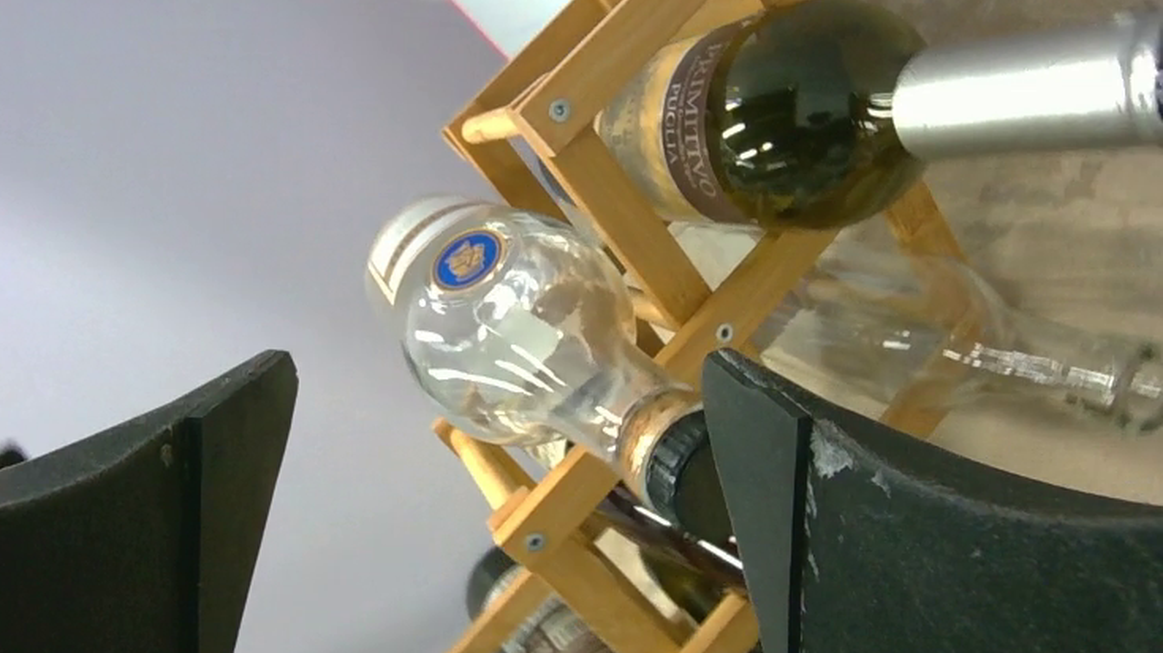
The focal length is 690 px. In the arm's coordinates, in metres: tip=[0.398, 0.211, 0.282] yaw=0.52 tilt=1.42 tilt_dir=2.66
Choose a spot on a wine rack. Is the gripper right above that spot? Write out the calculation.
Wine rack: at (647, 3)
Going straight down, the gripper lands at: (1128, 358)
Gap right in the picture ≈ -0.054 m
Gap up in the picture ≈ 0.119 m
Picture right, in the arm's axes = (cos(yaw), sin(yaw)) = (cos(0.52), sin(0.52)) = (0.868, 0.497)
Picture up, in the arm's axes = (-sin(yaw), cos(yaw)) = (-0.497, 0.868)
Move = gap right × picture right + gap up × picture up = -0.054 × (0.868, 0.497) + 0.119 × (-0.497, 0.868) = (-0.106, 0.076) m
Target = tip + move = (0.398, 0.211) + (-0.106, 0.076) = (0.292, 0.287) m
Distance to move = √((-0.106)² + 0.076²) = 0.130 m
Lined up (within 0.02 m)? 0.130 ≥ 0.02, so no
